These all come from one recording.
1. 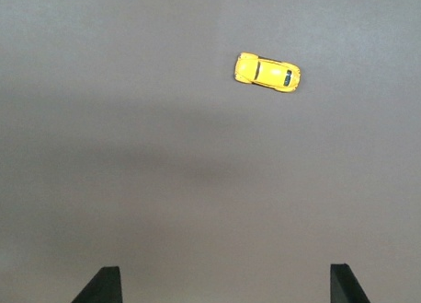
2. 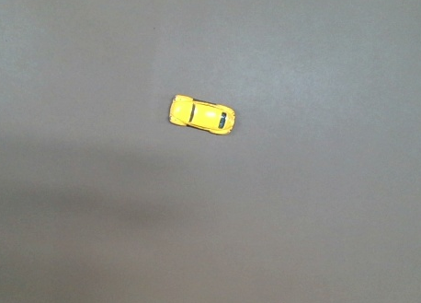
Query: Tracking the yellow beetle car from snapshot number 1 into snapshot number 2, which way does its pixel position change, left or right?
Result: left
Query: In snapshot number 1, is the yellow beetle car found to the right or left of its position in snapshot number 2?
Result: right
